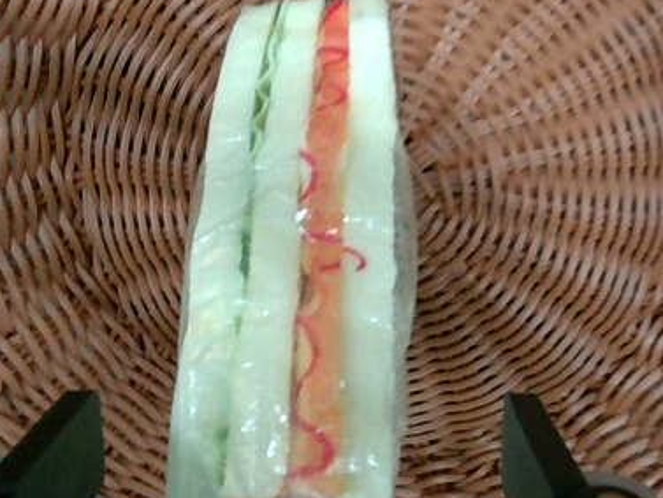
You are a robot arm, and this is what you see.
The distance from the gripper fingertips to the sandwich at 298,336 is what?
[1] 0.4 centimeters
[2] 0.6 centimeters
[3] 1.2 centimeters
[4] 2.2 centimeters
[4]

What's the camera depth reading for the basket at 635,106?
[1] 22.2 centimeters
[2] 11.5 centimeters
[3] 42.6 centimeters
[1]

Move the jaws to point at the basket at 635,106: how far each way?
[1] 10.3 centimeters to the right, 6.7 centimeters down
[2] 10.3 centimeters to the left, 6.7 centimeters up
[3] 10.3 centimeters to the right, 6.7 centimeters up
[4] 10.3 centimeters to the left, 6.7 centimeters down
[3]

